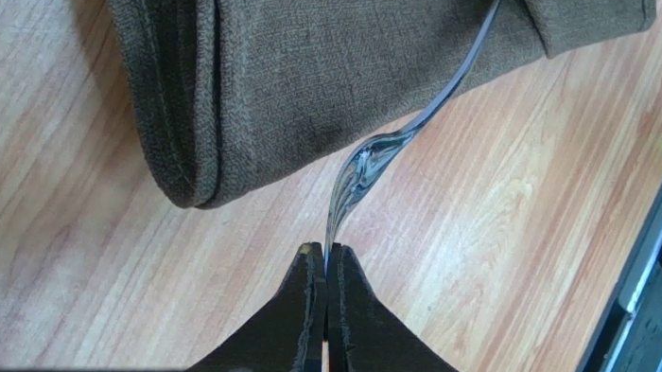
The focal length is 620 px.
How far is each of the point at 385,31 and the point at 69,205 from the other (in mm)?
103

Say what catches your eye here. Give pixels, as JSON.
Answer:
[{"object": "fork", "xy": [412, 126]}]

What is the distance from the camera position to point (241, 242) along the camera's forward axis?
0.194m

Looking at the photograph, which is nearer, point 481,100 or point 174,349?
point 174,349

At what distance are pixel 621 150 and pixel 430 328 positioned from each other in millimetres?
187

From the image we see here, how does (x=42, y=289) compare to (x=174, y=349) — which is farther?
(x=174, y=349)

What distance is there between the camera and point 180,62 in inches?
5.65

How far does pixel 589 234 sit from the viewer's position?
1.233 ft

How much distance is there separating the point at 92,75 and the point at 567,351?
355mm

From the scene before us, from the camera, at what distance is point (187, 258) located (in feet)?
0.597

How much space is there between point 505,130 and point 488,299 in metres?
0.088

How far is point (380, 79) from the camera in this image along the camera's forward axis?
0.615 feet

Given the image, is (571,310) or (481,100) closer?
(481,100)

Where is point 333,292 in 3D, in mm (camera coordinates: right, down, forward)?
(0, 19, 109)

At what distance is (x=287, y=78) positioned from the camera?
0.543ft

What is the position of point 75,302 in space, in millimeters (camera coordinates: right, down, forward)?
(-67, 31, 162)

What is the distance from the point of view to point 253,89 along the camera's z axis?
0.156m

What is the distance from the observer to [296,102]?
6.60 inches
